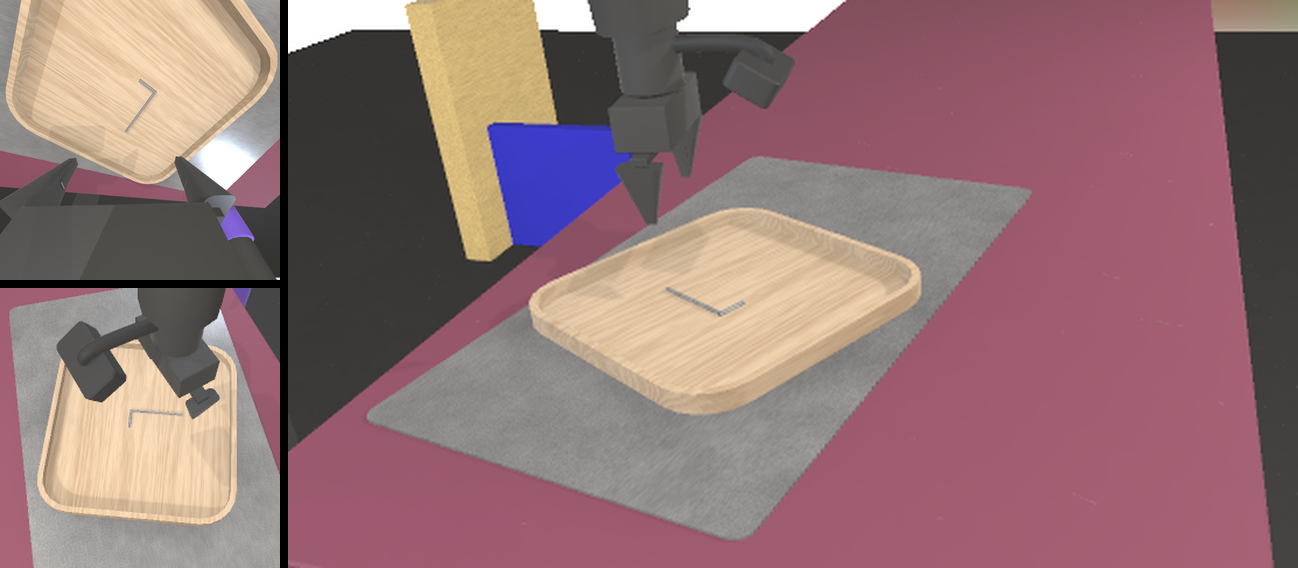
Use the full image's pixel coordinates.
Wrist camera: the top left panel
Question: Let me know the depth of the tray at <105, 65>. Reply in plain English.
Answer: Close to 6.4 inches.

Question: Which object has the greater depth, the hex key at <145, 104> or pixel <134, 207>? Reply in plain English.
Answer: The hex key at <145, 104>, it's more distant.

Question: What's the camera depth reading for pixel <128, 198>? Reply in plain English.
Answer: It's 68.4 inches away.

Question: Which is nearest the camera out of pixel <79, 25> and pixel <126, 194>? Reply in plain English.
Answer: That would be pixel <79, 25>.

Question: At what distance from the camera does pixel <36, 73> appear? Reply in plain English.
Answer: Approximately 6.6 inches.

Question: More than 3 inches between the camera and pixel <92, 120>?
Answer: Yep.

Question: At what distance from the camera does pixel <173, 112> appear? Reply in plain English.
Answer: It's roughly 7.7 inches from the lens.

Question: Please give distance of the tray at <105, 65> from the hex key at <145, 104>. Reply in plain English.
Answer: They're about 2.7 inches apart.

